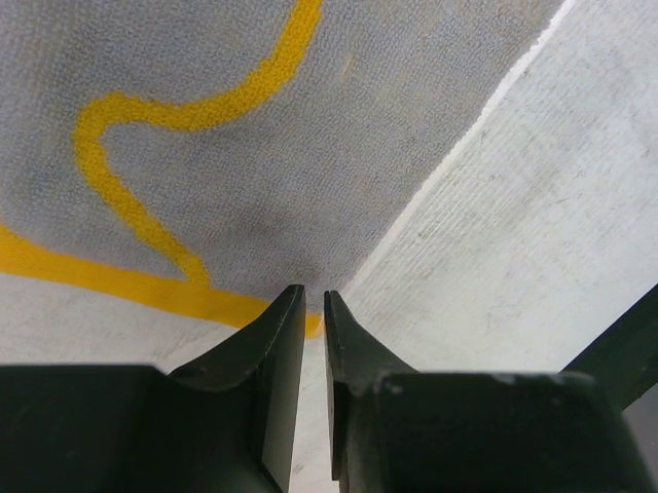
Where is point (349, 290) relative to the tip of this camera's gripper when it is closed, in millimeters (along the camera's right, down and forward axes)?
(14, 0, 24)

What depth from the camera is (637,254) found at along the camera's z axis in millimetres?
227

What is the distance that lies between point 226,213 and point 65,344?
78mm

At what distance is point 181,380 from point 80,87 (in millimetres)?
84

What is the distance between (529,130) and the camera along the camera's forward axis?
157 mm

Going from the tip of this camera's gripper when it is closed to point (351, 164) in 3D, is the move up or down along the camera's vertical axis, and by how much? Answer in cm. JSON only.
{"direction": "up", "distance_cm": 4.7}

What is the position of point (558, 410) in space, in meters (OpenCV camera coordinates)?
(0.019, 0.013, 0.032)

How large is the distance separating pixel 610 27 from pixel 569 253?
0.106 metres

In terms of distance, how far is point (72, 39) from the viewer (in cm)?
9.9

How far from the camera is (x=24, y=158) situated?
0.359ft

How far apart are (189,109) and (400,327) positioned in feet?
0.445

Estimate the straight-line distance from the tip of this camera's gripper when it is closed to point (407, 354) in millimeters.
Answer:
86

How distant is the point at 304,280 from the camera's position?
16.3 centimetres

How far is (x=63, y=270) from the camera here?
130 millimetres

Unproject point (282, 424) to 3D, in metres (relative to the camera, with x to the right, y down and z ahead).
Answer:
(-0.011, 0.044, 0.101)

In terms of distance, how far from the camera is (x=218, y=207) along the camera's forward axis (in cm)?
13.4

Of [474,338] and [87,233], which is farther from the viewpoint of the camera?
[474,338]

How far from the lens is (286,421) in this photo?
0.109 metres

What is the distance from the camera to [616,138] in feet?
0.568

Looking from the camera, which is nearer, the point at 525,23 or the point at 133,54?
the point at 133,54

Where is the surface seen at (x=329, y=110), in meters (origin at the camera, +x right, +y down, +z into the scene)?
(0.001, -0.045, 0.128)

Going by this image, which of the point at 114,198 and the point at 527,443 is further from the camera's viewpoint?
the point at 114,198

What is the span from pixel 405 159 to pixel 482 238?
0.061m

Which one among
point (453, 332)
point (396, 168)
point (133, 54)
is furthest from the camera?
point (453, 332)

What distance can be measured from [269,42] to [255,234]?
0.062 metres

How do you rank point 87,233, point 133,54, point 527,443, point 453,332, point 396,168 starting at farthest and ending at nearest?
point 453,332, point 396,168, point 87,233, point 133,54, point 527,443

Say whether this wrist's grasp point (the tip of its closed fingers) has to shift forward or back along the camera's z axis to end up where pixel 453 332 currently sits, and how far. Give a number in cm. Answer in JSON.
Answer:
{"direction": "forward", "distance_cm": 6.3}
